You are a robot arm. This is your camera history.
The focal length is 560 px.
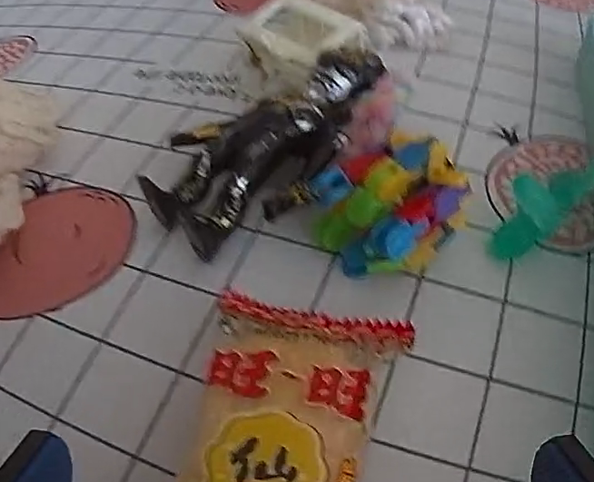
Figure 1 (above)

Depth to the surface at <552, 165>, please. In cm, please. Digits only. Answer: 21.5
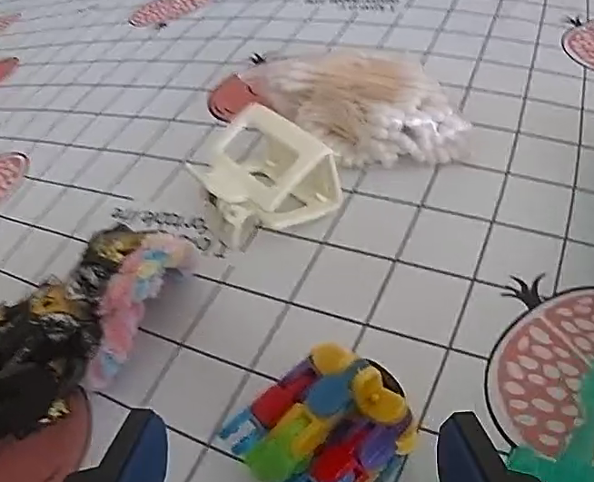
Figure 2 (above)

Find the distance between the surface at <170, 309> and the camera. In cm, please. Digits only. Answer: 20.6
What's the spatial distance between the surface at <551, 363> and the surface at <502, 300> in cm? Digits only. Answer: 2.9
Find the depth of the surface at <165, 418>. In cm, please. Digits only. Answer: 17.5
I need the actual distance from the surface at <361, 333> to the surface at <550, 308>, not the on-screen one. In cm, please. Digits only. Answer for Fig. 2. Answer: 6.6
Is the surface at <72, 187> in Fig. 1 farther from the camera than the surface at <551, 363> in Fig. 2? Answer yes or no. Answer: Yes.
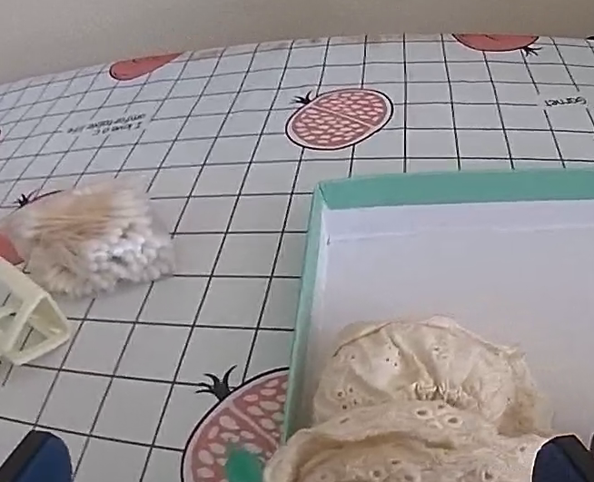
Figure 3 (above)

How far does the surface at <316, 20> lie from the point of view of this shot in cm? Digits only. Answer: 47.3
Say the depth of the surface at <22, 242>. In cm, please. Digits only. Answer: 26.4
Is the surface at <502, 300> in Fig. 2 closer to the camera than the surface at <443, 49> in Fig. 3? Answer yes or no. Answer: Yes.
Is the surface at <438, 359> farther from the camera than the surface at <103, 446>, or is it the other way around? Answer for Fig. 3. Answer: surface at <103, 446>
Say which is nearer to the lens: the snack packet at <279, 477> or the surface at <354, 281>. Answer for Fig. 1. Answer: snack packet at <279, 477>
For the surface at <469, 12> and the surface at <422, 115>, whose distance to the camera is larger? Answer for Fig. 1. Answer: surface at <469, 12>
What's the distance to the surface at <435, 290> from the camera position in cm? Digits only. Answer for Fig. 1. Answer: 17.7
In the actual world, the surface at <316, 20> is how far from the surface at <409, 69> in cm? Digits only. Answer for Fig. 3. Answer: 14.0
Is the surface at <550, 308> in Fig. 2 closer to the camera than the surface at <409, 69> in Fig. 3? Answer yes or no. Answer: Yes.
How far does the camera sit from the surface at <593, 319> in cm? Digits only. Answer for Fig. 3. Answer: 19.9
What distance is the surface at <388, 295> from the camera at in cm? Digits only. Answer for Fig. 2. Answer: 19.1
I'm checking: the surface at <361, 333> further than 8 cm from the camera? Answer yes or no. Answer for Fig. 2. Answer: Yes.
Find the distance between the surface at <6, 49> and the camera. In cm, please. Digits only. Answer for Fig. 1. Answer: 30.2
